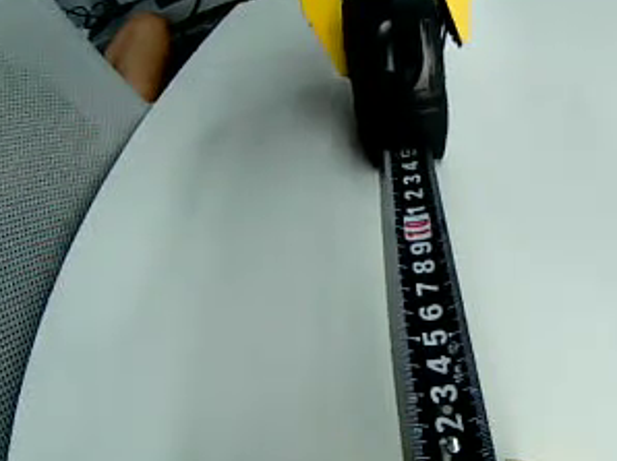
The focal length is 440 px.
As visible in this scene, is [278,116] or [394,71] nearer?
[394,71]

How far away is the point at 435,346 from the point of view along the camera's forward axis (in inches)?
4.99

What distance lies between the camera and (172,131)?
1.061 ft

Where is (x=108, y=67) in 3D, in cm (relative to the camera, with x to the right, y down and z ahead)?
(-19.3, -14.6, 35.6)

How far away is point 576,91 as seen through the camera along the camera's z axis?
22.3 centimetres

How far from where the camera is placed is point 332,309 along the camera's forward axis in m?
0.170

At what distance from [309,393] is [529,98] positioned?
204 mm

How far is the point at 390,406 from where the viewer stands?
137 millimetres

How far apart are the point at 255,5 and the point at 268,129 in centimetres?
34.1

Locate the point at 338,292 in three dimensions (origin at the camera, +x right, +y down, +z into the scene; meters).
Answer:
(0.012, 0.025, 0.175)

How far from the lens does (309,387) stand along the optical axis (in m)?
0.151

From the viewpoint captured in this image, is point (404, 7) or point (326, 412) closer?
point (326, 412)

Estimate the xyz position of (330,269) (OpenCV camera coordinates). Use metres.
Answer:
(0.009, 0.016, 0.184)

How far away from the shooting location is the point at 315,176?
229 millimetres

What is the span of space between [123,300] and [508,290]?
185 mm

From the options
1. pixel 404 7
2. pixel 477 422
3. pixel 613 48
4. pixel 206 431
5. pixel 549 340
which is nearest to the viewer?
pixel 477 422

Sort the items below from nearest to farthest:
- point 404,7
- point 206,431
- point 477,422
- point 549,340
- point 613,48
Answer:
point 477,422, point 549,340, point 206,431, point 404,7, point 613,48

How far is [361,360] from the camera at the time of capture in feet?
0.498

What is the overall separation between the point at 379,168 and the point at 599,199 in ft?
0.345

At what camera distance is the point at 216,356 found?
17.3 centimetres

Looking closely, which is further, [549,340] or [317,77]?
[317,77]

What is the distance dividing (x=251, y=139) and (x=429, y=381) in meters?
0.200

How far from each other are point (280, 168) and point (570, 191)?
0.497 feet
